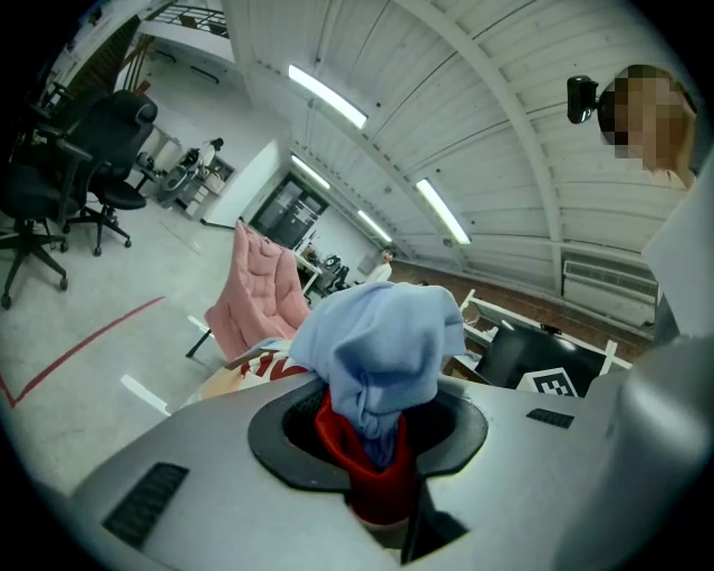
From where the picture was taken, the spot at pixel (499, 184) is about 1.47 m away.
From where the picture was taken, the spot at pixel (446, 269) is about 3.85 m away.
From where the picture was taken, the spot at pixel (514, 331) is about 1.50 m away.
From where the picture was taken, the spot at pixel (484, 328) is about 2.39 m away.
From where the picture was taken, the spot at pixel (229, 189) is about 2.66 m away.
From where the picture was taken, the spot at pixel (401, 204) is about 3.36 m away.
The distance separating the spot at pixel (454, 163) and the spot at pixel (401, 204) is roughly 1.73 m.
